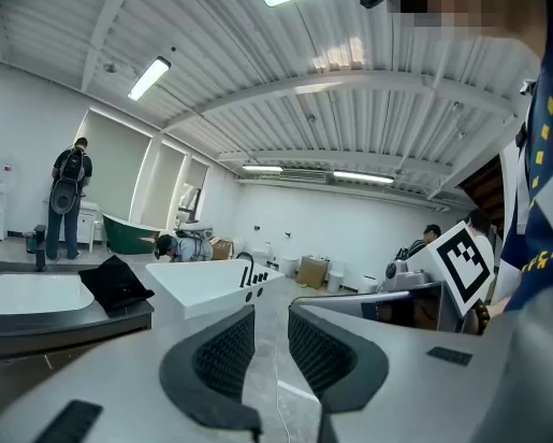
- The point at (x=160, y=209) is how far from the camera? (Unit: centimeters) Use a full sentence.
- The point at (x=160, y=209) lies at roughly 366.7 cm from the camera.
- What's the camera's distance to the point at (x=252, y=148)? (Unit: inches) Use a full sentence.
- The point at (x=252, y=148) lies at roughly 152.2 in from the camera.
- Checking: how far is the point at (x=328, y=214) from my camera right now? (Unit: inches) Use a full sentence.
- The point at (x=328, y=214) appears at a camera distance of 177.4 in.
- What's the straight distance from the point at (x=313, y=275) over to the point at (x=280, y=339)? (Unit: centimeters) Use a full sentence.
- From the point at (x=313, y=275) to the point at (x=280, y=339) it is 239.0 cm.
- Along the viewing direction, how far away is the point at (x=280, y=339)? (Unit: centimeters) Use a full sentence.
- The camera is separated from the point at (x=280, y=339) by 153.8 cm.
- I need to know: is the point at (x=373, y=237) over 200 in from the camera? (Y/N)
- N
